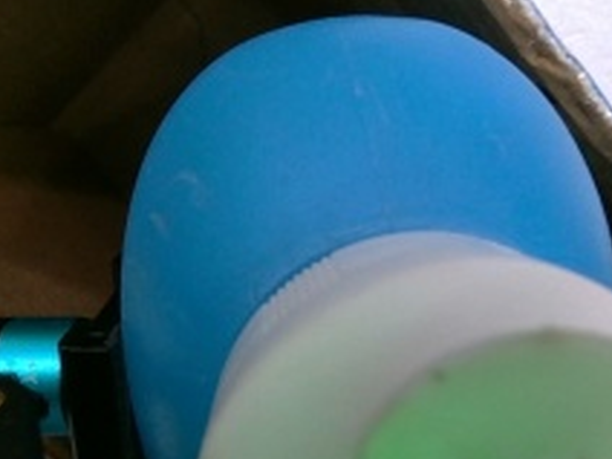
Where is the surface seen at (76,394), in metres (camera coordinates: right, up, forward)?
(-0.030, -0.021, 0.080)

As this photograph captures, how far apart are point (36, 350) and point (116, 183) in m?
0.173

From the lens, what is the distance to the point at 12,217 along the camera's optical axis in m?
0.147

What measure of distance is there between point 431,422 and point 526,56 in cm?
5.6

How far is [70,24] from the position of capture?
180 millimetres

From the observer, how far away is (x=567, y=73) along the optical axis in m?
0.085

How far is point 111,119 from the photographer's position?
0.244m

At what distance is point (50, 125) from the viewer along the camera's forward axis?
23.7 centimetres

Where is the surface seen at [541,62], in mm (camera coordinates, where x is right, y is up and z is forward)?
(32, 22, 86)

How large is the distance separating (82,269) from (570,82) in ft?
0.393

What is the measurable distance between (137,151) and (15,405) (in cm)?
18.5

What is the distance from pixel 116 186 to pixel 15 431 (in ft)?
0.614

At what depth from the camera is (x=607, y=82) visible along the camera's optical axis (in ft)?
0.819

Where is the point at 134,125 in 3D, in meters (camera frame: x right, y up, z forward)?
(-0.066, 0.040, 0.245)

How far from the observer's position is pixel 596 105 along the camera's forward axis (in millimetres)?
85

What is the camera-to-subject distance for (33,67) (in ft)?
0.594

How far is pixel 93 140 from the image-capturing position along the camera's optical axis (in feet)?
0.803
